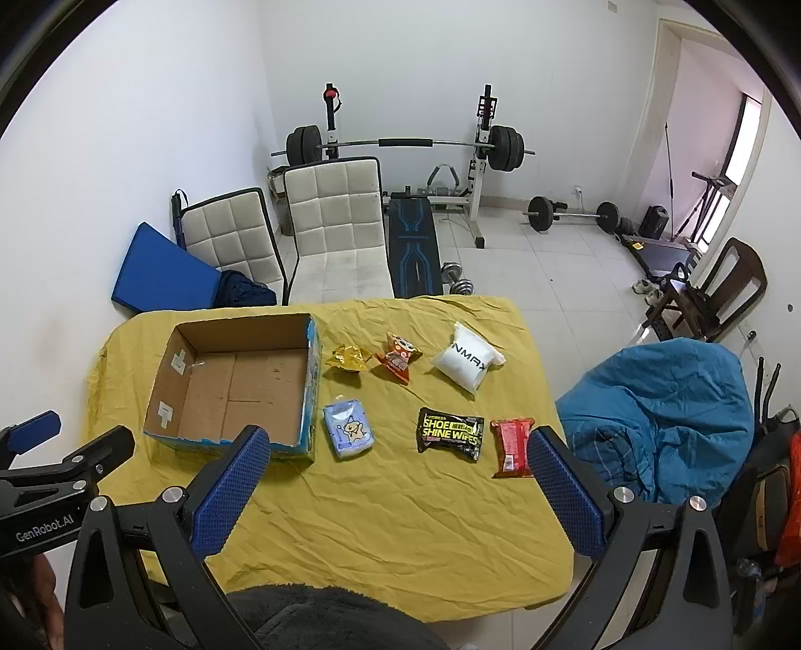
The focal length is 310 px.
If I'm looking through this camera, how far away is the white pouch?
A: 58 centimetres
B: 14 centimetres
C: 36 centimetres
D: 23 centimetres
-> A
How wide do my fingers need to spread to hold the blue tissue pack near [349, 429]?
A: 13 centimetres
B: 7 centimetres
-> B
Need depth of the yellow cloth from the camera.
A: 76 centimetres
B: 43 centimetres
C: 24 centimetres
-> B
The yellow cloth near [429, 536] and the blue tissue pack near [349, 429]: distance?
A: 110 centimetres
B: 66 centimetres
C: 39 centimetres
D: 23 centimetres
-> D
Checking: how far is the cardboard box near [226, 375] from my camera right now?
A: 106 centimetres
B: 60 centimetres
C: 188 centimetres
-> B
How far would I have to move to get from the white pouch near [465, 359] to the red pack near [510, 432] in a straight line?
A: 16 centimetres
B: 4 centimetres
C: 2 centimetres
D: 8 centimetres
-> A
